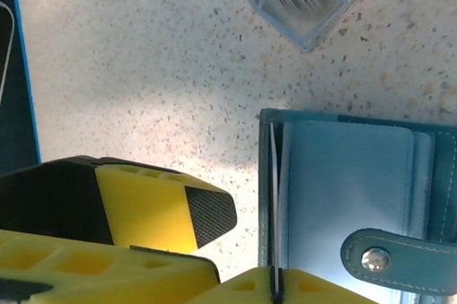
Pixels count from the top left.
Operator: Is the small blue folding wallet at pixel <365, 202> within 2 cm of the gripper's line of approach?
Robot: no
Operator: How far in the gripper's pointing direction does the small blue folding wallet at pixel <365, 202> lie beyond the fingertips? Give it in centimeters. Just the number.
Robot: 5.6
